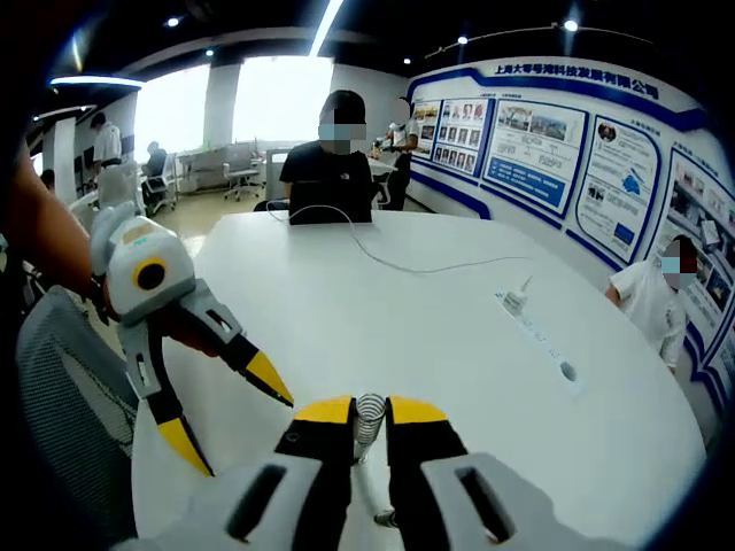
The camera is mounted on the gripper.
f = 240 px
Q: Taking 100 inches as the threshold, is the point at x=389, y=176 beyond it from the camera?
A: no
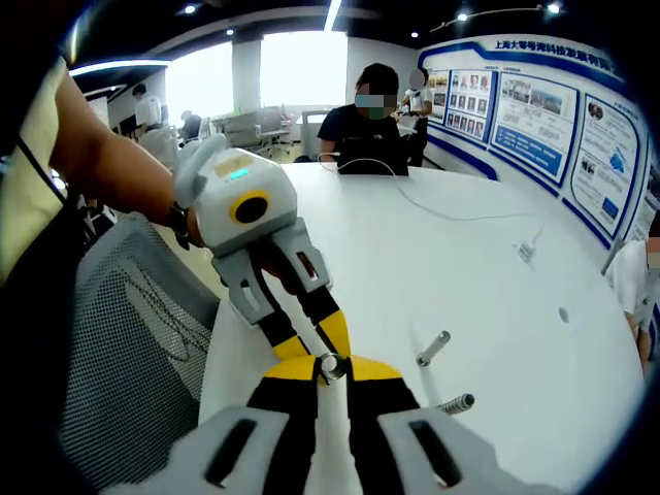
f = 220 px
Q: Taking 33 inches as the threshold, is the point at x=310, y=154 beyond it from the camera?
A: yes
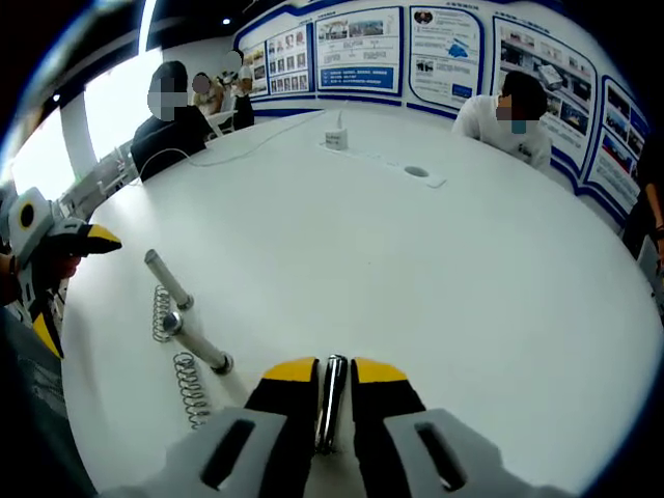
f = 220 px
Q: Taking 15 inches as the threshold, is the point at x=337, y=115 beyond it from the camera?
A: yes
